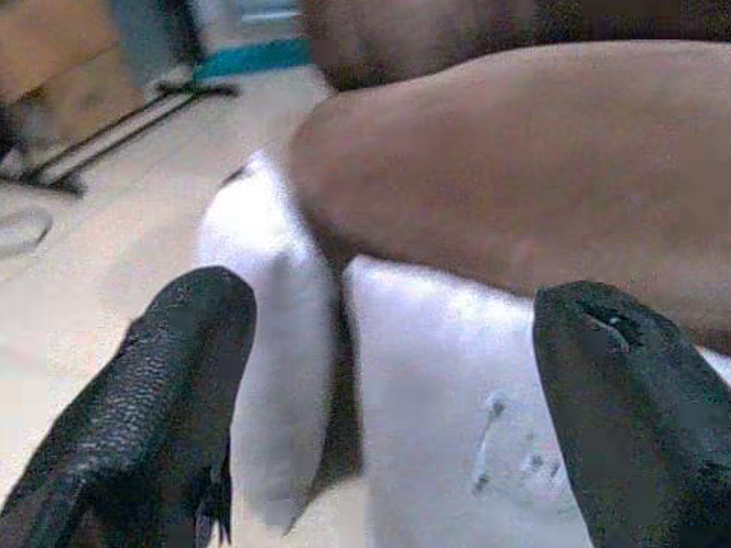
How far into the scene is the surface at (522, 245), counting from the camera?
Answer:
51.4 centimetres.
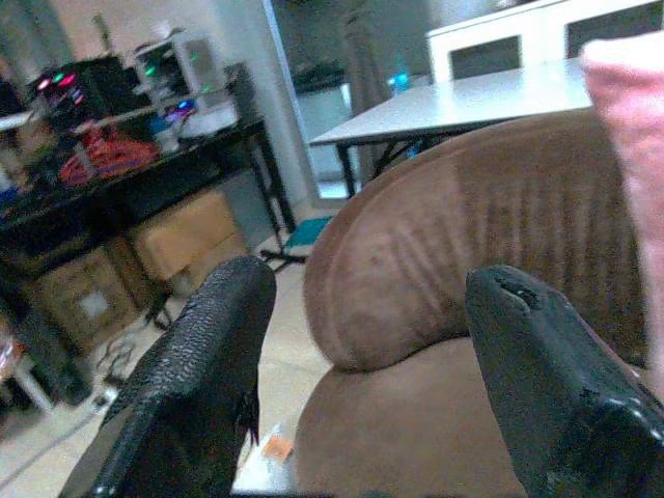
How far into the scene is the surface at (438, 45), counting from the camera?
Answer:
145.9 centimetres.
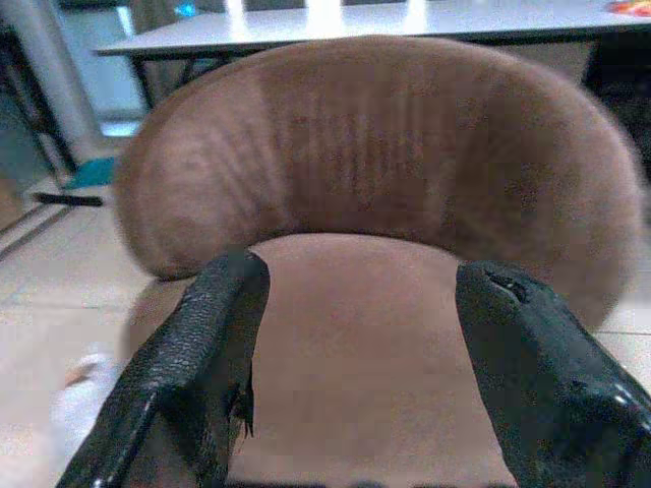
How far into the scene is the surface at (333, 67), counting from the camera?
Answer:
80.9 centimetres.
